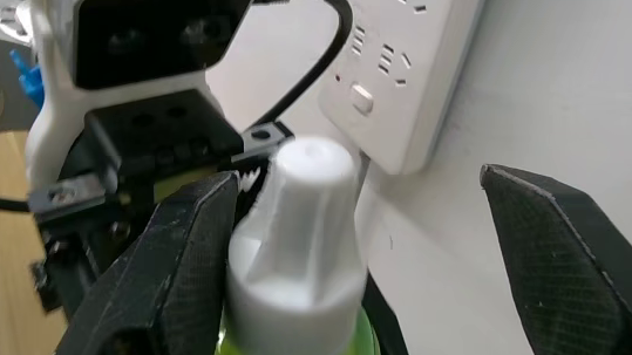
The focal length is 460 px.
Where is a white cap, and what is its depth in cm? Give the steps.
Position in the image: (296, 272)
Edge pixels: (229, 257), (361, 257)
Span in pixels = 361 - 229 = 132 px
Actual span ≈ 2.5 cm
Depth = focal length · actual span / span in pixels = 460 · 2.5 / 132 = 8.7 cm
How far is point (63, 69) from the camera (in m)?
0.120
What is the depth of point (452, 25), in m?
0.220
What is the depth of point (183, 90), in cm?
14.5
